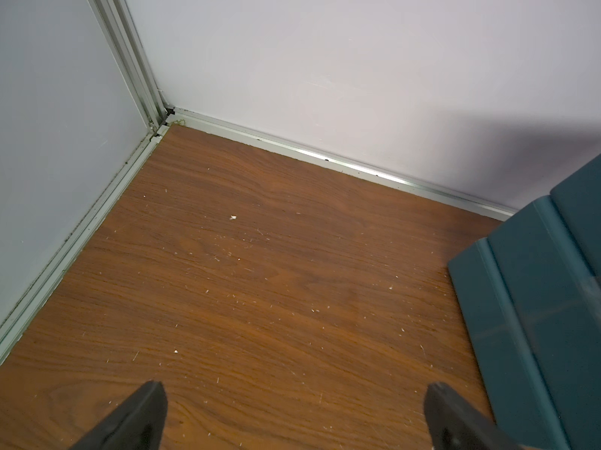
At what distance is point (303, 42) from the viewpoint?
1.102 ft

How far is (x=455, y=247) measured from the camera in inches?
15.36

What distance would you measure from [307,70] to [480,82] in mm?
219

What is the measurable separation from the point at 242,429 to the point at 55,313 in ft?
0.789

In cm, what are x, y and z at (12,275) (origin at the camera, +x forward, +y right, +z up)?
(28.5, -33.0, -5.4)

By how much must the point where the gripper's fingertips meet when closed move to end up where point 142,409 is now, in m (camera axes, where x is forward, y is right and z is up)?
(-0.017, -0.049, 0.002)

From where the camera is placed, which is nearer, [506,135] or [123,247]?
[123,247]

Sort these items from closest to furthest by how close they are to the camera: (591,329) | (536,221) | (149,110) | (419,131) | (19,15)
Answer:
1. (591,329)
2. (536,221)
3. (19,15)
4. (419,131)
5. (149,110)

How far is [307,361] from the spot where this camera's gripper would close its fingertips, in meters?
0.214

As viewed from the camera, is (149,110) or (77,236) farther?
(149,110)

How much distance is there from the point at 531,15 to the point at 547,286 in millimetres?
248

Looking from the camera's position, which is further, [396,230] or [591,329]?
[396,230]

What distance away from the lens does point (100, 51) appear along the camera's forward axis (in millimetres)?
346

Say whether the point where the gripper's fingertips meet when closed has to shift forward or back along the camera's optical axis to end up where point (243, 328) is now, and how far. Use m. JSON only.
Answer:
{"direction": "forward", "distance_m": 0.201}

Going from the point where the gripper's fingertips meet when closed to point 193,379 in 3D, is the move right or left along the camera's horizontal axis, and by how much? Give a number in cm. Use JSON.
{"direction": "left", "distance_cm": 11.5}

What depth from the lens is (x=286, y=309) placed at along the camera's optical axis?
0.311 metres

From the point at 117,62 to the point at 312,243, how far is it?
0.372 m

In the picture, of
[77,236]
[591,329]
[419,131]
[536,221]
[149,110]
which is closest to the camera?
[591,329]

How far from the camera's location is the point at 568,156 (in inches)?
13.77

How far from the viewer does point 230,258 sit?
33.4cm

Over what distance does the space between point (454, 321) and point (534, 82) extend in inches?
11.23

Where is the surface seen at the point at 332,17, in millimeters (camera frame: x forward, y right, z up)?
(308, 37, 227)

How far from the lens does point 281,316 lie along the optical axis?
30.6 cm

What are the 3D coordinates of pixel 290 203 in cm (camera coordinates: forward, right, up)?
(39.1, -1.6, 2.9)

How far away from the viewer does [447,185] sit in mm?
446

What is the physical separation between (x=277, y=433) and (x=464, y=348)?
24.7 centimetres

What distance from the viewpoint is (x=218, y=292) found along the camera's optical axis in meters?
0.310
